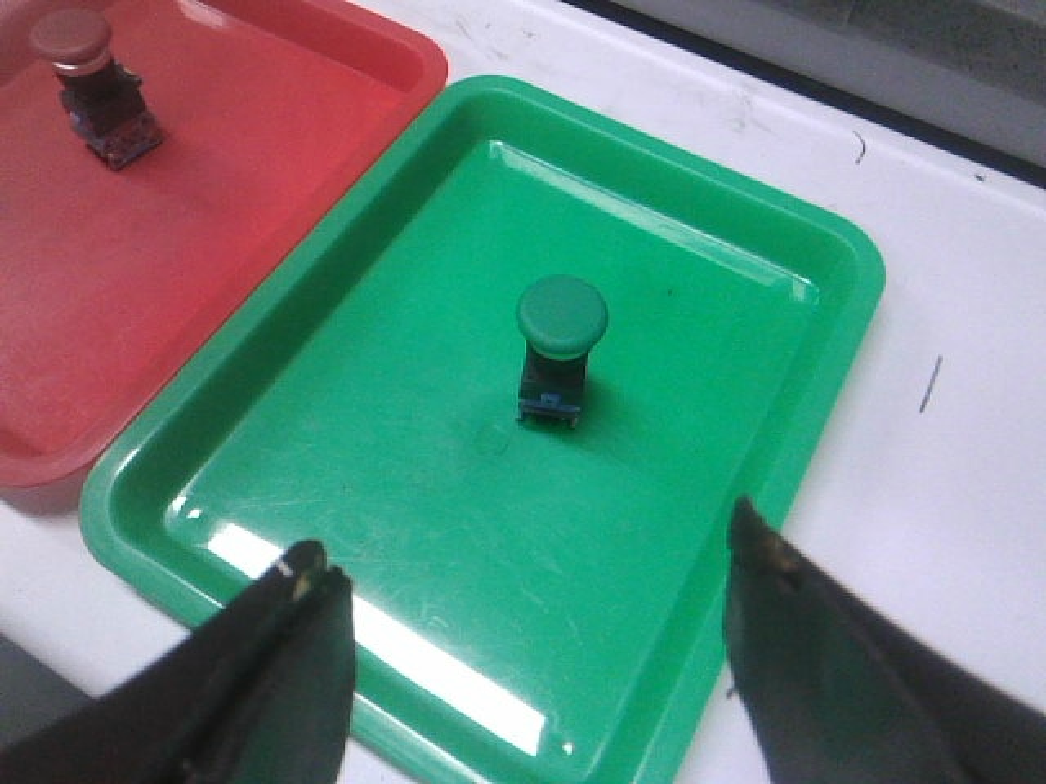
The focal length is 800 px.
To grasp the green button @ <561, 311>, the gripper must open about 3.7 centimetres.
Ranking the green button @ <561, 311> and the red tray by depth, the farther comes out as the red tray.
